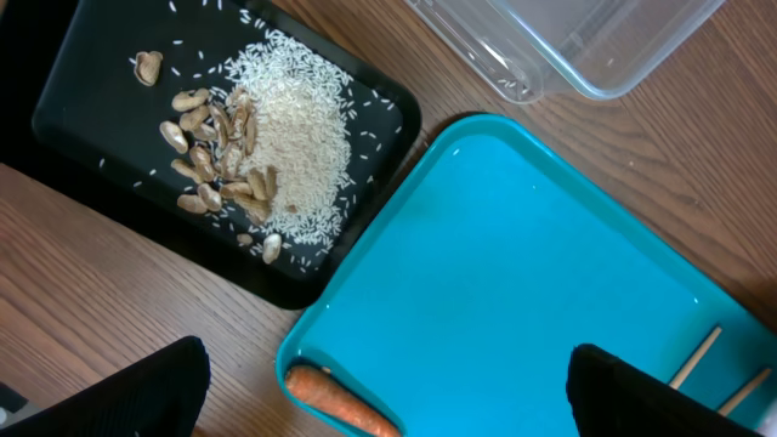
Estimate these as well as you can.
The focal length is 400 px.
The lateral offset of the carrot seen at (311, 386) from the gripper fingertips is 66mm left.
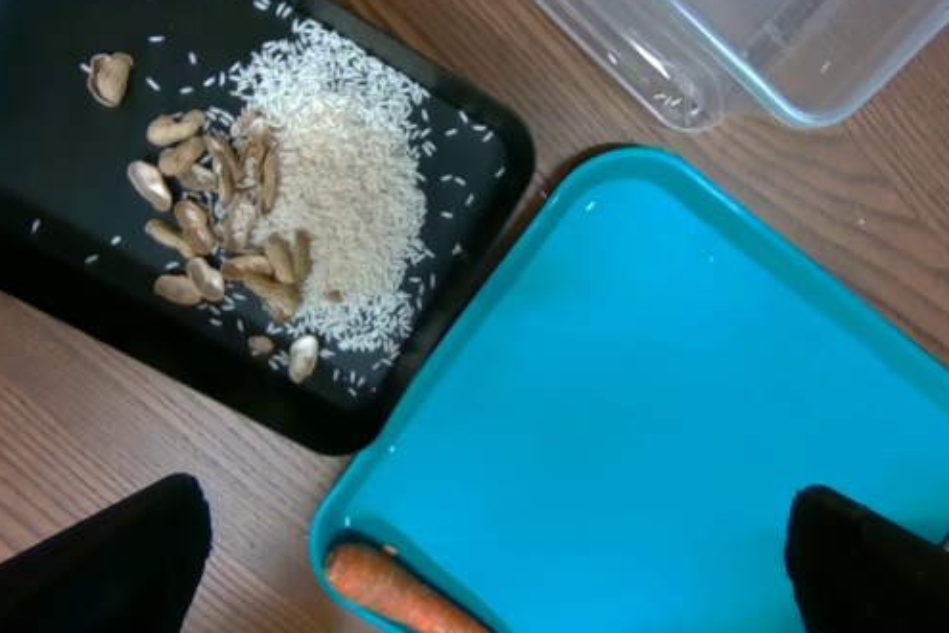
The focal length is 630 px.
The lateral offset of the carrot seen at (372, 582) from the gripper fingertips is 68mm left.
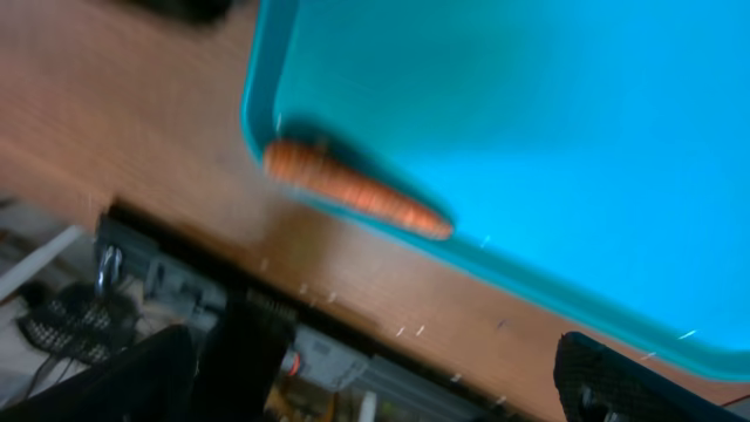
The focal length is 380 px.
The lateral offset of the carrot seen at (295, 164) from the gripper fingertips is 45mm left.
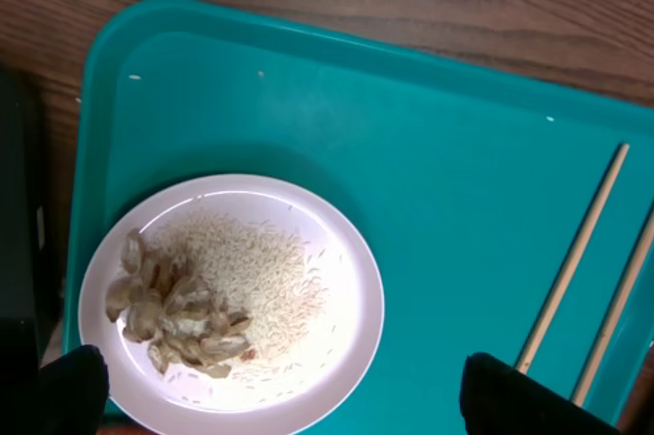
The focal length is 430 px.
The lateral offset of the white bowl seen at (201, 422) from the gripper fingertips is 57mm left.
